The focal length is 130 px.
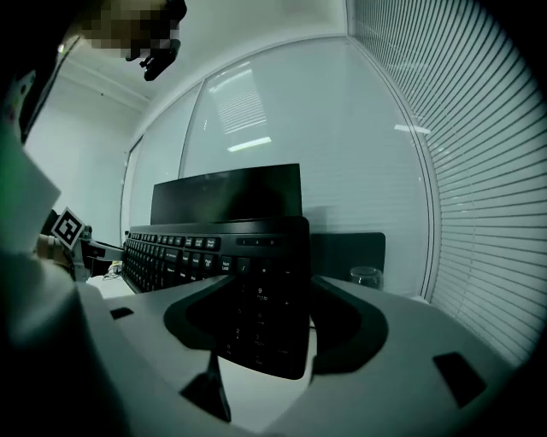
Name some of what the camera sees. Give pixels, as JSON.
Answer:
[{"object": "glass", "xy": [365, 276]}]

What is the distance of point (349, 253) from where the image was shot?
35.7 centimetres

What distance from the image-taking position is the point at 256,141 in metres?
0.554

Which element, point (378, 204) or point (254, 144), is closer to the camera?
point (378, 204)

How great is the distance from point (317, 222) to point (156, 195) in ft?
2.202

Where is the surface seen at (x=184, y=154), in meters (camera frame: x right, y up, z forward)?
(-0.632, 0.420, 0.750)

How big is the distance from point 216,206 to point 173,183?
0.242m

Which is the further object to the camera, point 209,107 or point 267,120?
point 209,107

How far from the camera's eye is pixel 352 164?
1.357 feet

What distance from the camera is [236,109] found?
62.1 centimetres

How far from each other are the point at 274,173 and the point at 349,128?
37.6 cm

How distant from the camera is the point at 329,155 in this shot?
444mm

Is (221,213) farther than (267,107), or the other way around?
(267,107)

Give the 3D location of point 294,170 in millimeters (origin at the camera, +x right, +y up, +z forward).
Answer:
(58, 129, 362)

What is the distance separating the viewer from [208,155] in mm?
658

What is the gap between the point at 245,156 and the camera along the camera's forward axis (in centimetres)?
56.8

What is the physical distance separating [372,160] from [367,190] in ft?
0.388

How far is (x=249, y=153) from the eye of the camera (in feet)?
1.842
